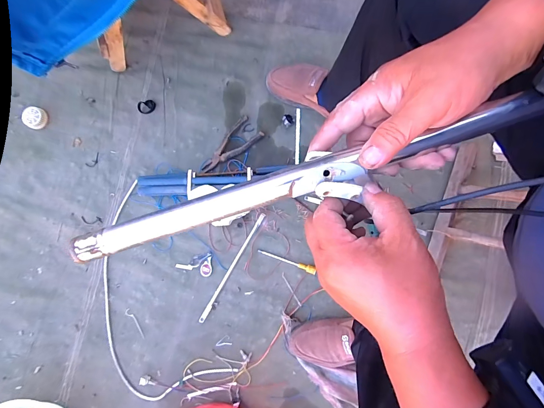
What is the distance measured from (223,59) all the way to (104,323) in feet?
2.228

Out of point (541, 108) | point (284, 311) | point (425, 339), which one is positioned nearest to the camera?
point (425, 339)

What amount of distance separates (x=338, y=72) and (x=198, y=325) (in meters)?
0.609

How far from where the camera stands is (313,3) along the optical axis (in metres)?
0.728

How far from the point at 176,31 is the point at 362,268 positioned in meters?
0.772

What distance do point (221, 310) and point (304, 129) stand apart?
466 millimetres

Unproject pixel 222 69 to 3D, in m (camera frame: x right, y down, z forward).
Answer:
(-0.119, -0.326, 0.724)

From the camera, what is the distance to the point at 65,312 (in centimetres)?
69.0

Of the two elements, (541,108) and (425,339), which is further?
(541,108)

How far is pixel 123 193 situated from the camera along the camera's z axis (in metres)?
0.713

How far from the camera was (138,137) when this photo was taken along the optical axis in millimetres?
728

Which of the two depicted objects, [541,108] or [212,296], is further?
[212,296]

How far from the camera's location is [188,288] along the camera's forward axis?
2.275 ft

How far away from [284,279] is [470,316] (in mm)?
419

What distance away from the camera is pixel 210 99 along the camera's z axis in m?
0.732

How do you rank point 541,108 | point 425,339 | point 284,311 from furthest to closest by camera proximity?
point 284,311
point 541,108
point 425,339

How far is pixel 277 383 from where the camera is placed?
67.9 centimetres

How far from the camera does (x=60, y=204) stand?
708 millimetres

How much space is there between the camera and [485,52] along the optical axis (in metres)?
0.195

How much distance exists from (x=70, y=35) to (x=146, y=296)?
527mm

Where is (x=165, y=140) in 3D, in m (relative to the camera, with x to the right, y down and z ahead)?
(-0.258, -0.155, 0.724)

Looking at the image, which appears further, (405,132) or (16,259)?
(16,259)

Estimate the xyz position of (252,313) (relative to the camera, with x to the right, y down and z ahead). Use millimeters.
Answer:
(-45, 250, 684)
